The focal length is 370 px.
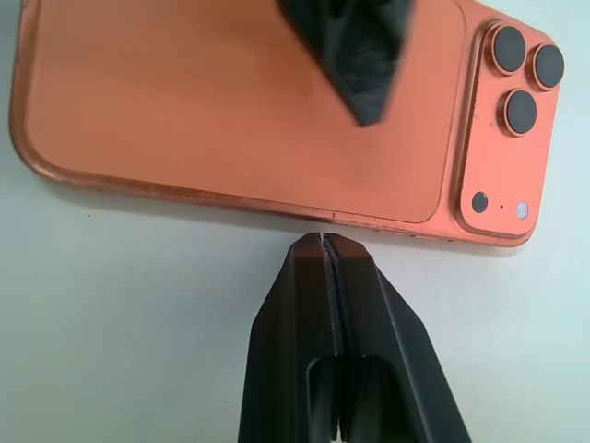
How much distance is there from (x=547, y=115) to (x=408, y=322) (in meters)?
0.113

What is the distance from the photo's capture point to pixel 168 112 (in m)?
0.081

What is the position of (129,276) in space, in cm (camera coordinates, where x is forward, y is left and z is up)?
(8.8, 3.9, -1.3)

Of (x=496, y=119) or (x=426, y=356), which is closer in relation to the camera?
(x=426, y=356)

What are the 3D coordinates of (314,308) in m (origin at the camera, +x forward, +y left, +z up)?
(0.063, -0.004, -0.015)

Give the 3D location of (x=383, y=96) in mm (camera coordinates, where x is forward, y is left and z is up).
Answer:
(84, -21, 29)

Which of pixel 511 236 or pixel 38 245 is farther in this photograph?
pixel 511 236

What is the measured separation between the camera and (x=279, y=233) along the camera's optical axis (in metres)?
0.100

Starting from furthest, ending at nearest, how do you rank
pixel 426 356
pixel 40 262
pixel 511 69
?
pixel 511 69 → pixel 40 262 → pixel 426 356

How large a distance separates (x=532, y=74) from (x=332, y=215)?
9.2 centimetres

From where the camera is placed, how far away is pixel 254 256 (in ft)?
0.323

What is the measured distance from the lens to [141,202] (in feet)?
0.299

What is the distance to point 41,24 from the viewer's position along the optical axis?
76mm

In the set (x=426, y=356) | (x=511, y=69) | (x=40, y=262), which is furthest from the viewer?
(x=511, y=69)

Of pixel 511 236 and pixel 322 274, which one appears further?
pixel 511 236

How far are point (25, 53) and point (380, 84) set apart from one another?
3.02 inches

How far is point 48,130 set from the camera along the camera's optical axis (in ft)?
0.255

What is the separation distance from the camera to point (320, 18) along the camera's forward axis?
7.6 cm

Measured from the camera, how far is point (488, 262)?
135mm

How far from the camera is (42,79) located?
0.076 metres

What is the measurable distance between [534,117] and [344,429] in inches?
4.80

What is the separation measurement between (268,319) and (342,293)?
1.4cm

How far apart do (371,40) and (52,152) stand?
0.240 ft
